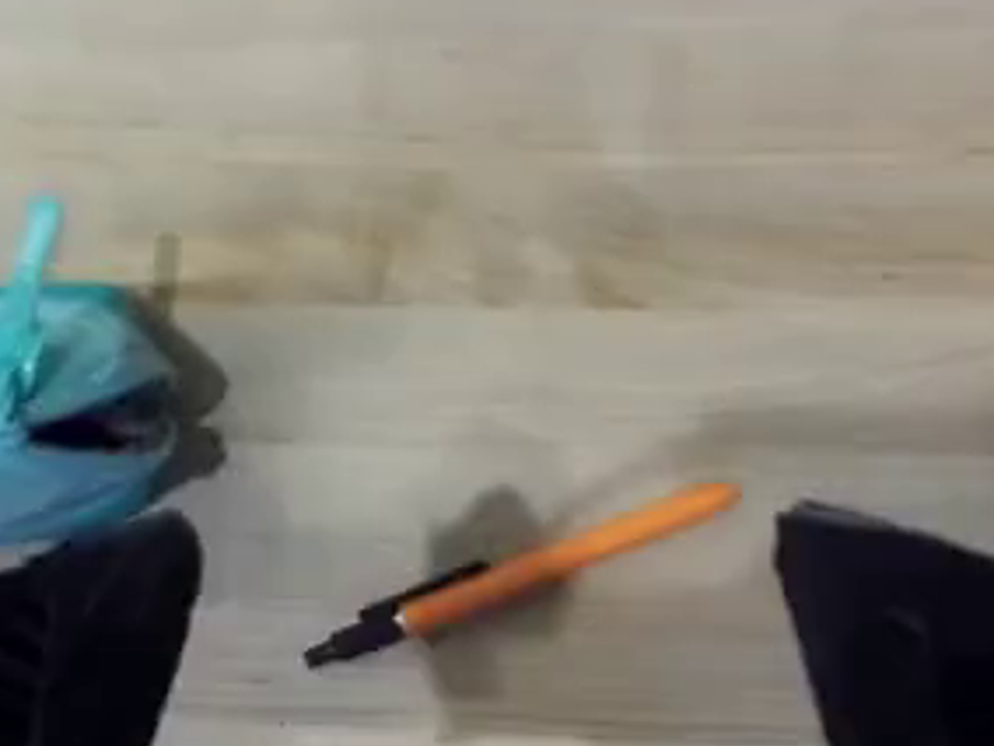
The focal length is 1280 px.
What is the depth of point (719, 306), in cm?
40.8
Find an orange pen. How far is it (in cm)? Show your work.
Pixel: (481, 586)
Edges: (307, 653), (736, 491)
Size in pixels = sqrt((736 - 307)^2 + (653 - 491)^2) = 459 px
Actual size ≈ 14.4 cm
Depth = focal length * actual size / size in pixels = 1280 * 14.4 / 459 = 40.2 cm
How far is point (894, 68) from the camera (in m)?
0.409
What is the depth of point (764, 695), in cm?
39.7
